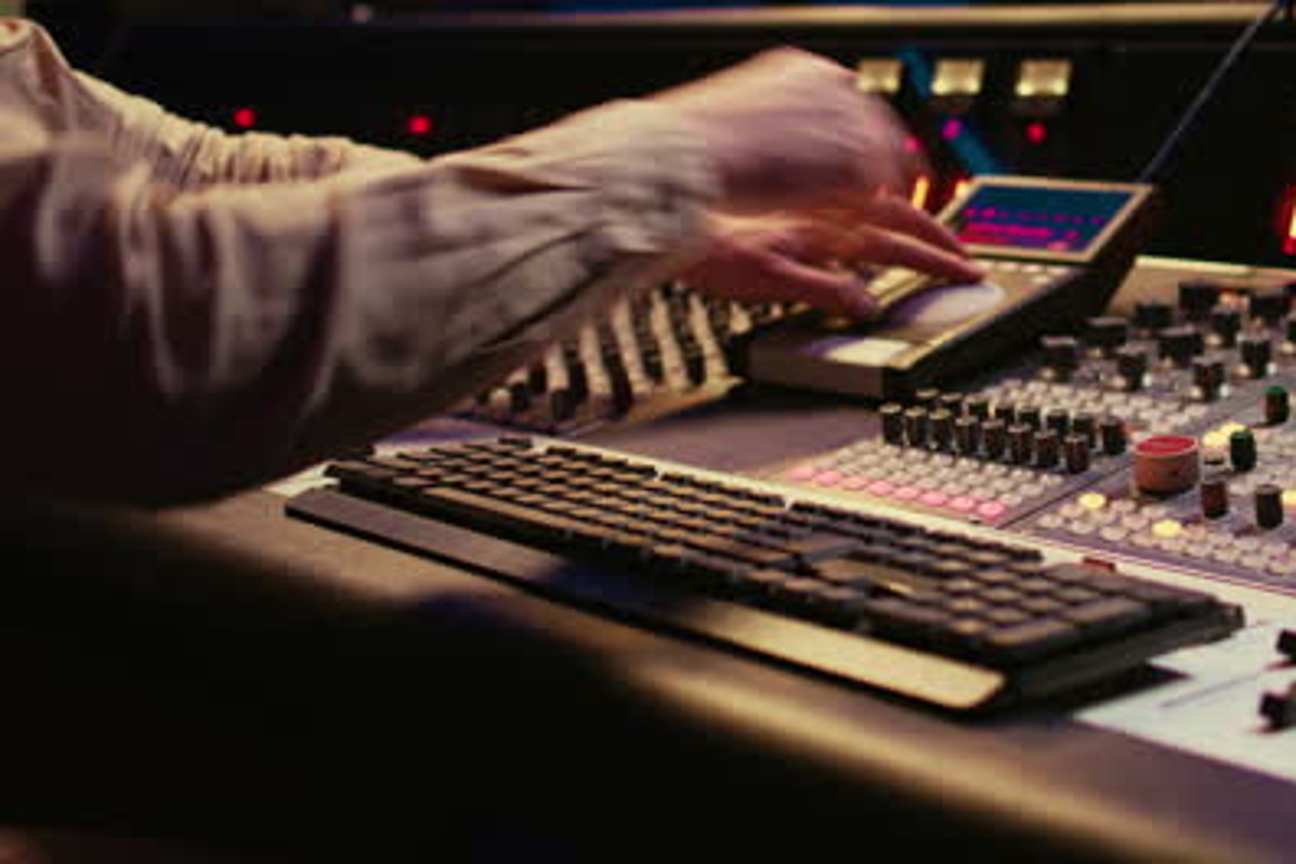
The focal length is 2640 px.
Of the small screen panel @ (1039, 217) and the black computer keyboard @ (774, 567), which one is farther from the camera? Probably the small screen panel.
